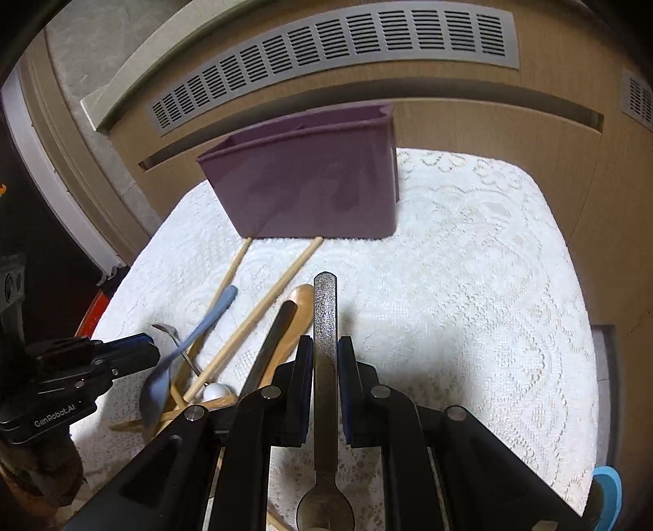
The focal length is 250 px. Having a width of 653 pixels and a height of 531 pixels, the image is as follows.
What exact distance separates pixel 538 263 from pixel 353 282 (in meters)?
0.165

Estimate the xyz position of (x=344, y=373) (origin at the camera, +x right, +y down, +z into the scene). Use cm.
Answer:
(0.7, 3.6, 8.9)

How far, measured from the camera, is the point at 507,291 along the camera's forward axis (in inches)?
6.04

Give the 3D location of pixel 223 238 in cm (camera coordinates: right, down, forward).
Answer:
(-12.6, -4.8, 29.0)

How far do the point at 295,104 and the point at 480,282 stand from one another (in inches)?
12.26

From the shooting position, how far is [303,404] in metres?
0.074

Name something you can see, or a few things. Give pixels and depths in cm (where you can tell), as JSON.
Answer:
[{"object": "lace cloth", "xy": [469, 286]}, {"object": "metal spoon", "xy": [325, 327], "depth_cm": 11.6}]

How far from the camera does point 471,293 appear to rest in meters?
0.163

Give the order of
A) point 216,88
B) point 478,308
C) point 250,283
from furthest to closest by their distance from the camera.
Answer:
point 216,88 → point 250,283 → point 478,308

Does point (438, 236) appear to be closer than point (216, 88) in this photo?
Yes

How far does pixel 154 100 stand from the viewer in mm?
288

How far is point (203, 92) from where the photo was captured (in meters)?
0.275

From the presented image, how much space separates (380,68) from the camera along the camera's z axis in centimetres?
21.1

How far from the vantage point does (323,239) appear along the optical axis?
9.40 inches

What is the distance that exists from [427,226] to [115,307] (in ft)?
1.398

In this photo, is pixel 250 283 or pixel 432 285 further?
pixel 250 283

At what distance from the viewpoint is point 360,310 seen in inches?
7.12

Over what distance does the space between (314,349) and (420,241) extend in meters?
0.145
